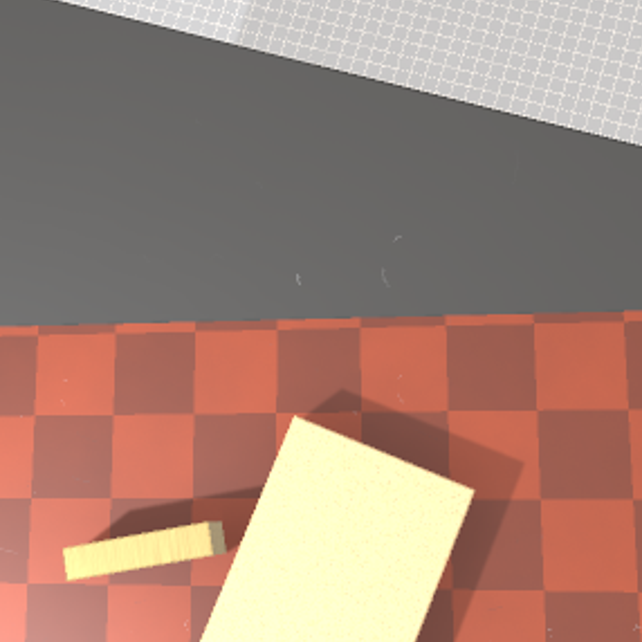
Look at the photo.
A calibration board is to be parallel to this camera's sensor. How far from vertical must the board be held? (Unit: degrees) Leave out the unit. 78
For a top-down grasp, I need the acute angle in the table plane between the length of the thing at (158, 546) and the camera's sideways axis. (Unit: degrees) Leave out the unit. 10
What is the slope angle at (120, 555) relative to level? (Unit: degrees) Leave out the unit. 0
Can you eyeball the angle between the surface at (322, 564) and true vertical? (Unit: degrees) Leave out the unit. 90
